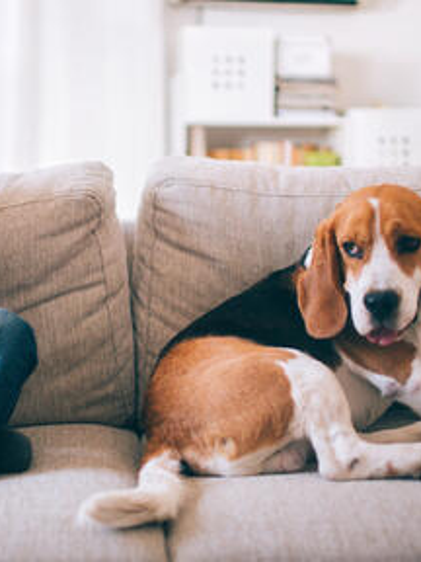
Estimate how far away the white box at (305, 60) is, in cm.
337.3
